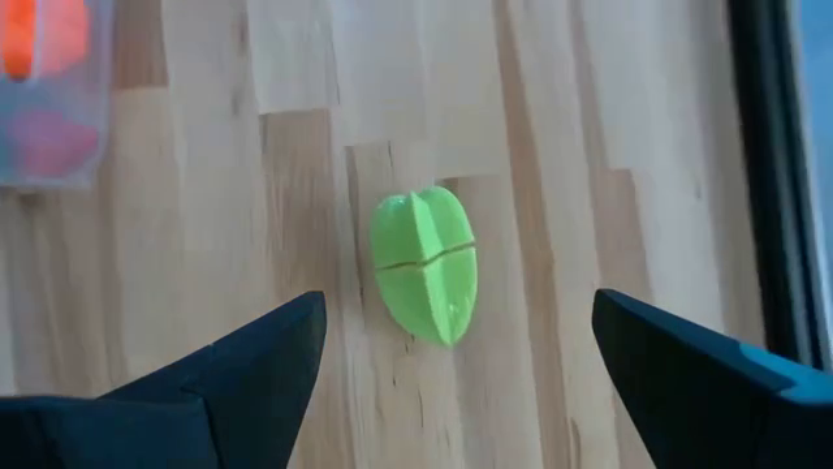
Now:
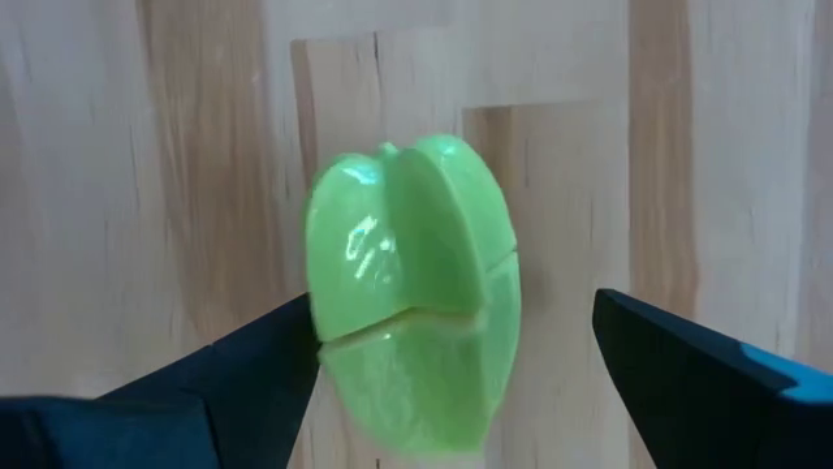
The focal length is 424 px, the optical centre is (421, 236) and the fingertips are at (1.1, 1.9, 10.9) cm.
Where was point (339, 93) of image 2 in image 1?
[370, 171]
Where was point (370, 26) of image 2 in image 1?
[387, 138]
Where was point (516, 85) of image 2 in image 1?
[459, 167]
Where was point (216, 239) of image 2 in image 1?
[298, 251]
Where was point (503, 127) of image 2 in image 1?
[454, 187]
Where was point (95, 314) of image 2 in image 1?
[215, 300]
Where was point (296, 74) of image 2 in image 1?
[347, 162]
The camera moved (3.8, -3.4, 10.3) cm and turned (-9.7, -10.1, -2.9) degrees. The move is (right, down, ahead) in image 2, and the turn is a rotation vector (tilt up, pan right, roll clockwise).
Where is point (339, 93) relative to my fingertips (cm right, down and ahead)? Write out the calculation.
In image 1: (370, 171)
Lens distortion: small
Corrected for the turn = (370, 171) rotated by (9.7, 10.1, 2.9) degrees = (450, 95)
Parallax in x = 450 - 339 = 111 px
Pixels from centre = 450 - 421 = 29 px
Depth = (focal length · move right - pixels from centre · move ahead) / parallax = (424 · 3.8 - 29 · 10.3) / 111 = (1611.2 - 298.7) / 111 = 1312.5 / 111 = 11.8 cm
Right of the camera = (x - centre x) · depth / focal length = (339 - 421) · 11.8 / 424 = -2.3 cm
Down from the camera = (y - centre y) · depth / focal length = (93 - 236) · 11.8 / 424 = -4.0 cm
From the fingertips = (right, down, depth) - fingertips = (-2.3, -4.0, 11.8) - (1.1, 1.9, 10.9) = (-3.4, -5.9, 0.9) cm
Would the fingertips close on that exact spot? no
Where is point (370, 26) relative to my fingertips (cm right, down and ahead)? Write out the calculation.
In image 1: (387, 138)
Lens distortion: small
Corrected for the turn = (387, 138) rotated by (9.7, 10.1, 2.9) degrees = (470, 58)
Parallax in x = 470 - 370 = 100 px
Pixels from centre = 470 - 421 = 49 px
Depth = (focal length · move right - pixels from centre · move ahead) / parallax = (424 · 3.8 - 49 · 10.3) / 100 = (1611.2 - 504.7) / 100 = 1106.5 / 100 = 11.1 cm
Right of the camera = (x - centre x) · depth / focal length = (370 - 421) · 11.1 / 424 = -1.3 cm
Down from the camera = (y - centre y) · depth / focal length = (26 - 236) · 11.1 / 424 = -5.5 cm
From the fingertips = (right, down, depth) - fingertips = (-1.3, -5.5, 11.1) - (1.1, 1.9, 10.9) = (-2.4, -7.4, 0.2) cm
Would the fingertips close on that exact spot? no
